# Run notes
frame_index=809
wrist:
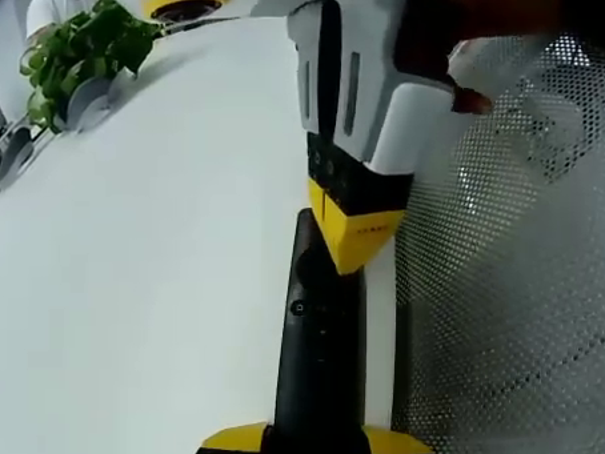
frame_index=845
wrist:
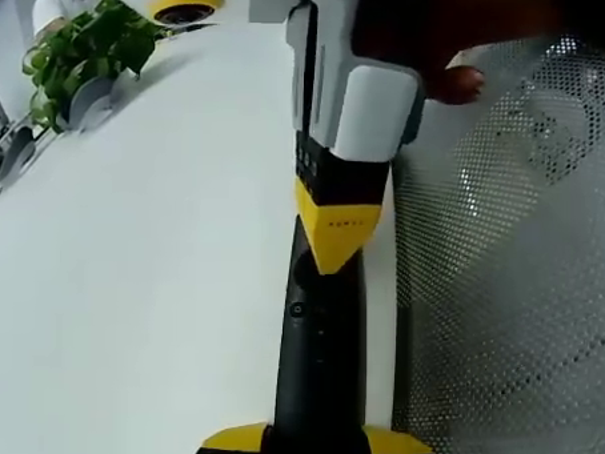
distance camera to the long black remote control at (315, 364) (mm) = 109
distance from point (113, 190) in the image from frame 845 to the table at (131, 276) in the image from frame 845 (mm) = 121
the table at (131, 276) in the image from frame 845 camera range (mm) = 165
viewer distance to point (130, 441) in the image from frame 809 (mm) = 97
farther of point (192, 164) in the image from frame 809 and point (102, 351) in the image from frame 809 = point (192, 164) in the image from frame 809
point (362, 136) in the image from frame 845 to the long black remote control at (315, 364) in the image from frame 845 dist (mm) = 91
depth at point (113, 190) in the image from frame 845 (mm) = 233
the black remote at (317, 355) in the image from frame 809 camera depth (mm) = 113
